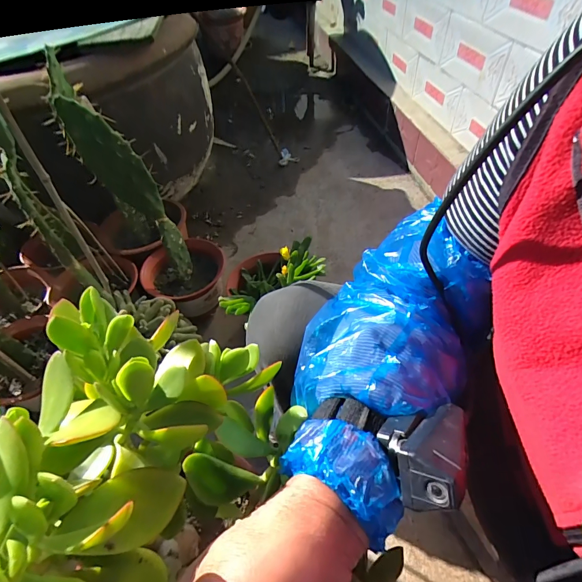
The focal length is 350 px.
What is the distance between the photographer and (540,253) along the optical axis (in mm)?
183

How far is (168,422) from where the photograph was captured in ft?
0.778

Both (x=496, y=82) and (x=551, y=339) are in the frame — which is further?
(x=496, y=82)

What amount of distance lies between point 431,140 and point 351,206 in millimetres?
329

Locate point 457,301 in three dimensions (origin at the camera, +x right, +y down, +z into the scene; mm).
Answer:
(120, 7, 255)

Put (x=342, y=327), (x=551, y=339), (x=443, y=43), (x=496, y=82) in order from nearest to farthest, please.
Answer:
(x=551, y=339) < (x=342, y=327) < (x=496, y=82) < (x=443, y=43)

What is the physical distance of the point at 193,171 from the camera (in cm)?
112.2

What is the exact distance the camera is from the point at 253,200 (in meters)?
1.209

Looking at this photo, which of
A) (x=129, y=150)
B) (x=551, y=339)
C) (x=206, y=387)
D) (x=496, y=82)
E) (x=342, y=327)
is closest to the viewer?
(x=551, y=339)

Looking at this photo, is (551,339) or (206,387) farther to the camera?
(206,387)

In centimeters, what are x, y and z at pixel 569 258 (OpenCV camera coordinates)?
(13.8, -1.6, 17.6)

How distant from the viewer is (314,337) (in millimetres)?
293

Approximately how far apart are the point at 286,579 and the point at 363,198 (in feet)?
3.786

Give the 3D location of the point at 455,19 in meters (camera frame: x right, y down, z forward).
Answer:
(0.486, -0.801, 1.045)

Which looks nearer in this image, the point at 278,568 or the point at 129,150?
the point at 278,568

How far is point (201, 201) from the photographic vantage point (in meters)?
1.196

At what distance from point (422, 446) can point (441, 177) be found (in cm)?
103.6

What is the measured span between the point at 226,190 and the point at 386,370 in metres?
1.077

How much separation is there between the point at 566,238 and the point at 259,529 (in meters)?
0.209

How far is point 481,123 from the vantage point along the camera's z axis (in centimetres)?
100.0

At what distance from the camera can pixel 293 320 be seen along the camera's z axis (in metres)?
0.319

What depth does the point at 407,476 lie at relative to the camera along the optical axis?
0.189 meters

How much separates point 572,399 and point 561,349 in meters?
0.026
